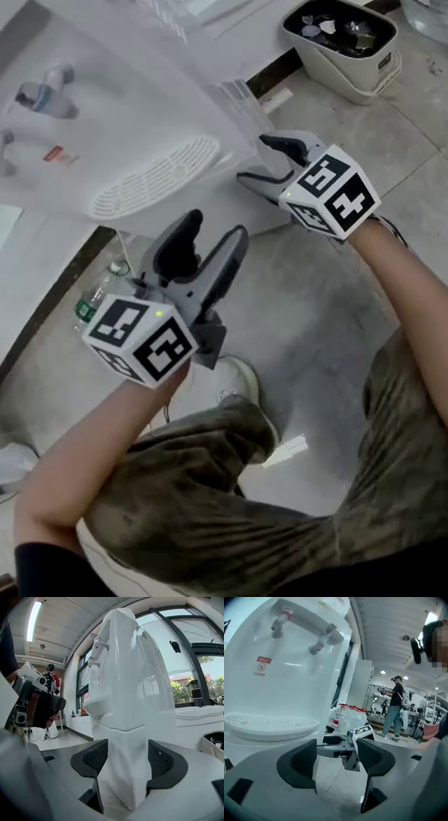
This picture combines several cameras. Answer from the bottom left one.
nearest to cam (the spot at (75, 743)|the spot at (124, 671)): spot at (124, 671)
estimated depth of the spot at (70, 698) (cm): 189
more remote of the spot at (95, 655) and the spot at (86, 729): spot at (86, 729)
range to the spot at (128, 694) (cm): 9
